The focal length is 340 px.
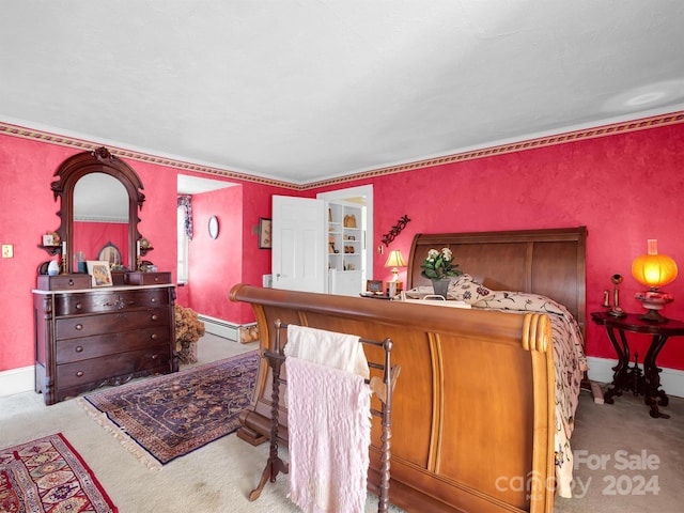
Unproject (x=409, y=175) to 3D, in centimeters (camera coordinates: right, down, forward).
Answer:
(93, -111, 461)

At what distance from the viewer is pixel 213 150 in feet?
13.5

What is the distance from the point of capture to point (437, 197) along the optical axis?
435cm

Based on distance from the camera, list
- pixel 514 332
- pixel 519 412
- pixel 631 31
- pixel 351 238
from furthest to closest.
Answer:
pixel 351 238
pixel 631 31
pixel 519 412
pixel 514 332

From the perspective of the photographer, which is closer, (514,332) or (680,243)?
(514,332)

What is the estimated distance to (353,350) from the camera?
1.39 meters

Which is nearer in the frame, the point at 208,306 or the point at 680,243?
the point at 680,243

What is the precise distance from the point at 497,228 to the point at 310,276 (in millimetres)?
2825

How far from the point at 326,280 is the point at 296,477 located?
13.3 feet

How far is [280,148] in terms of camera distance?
4023mm

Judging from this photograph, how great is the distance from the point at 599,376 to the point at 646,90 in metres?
2.61

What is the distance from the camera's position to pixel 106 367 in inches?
129

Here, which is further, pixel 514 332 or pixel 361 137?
pixel 361 137

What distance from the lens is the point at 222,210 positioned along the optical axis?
5469mm

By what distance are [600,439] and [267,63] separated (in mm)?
3437

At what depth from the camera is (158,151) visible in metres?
4.12

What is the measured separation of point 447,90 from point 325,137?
1.47m

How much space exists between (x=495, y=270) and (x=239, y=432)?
295 centimetres

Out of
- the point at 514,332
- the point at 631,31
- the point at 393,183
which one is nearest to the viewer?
the point at 514,332

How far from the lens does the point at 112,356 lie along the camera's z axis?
3.31 meters

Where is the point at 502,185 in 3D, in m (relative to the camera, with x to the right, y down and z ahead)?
(1.84, -0.81, 3.85)

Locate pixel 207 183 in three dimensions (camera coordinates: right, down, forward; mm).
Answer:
(-2027, -1106, 5082)

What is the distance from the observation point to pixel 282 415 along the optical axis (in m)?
2.12
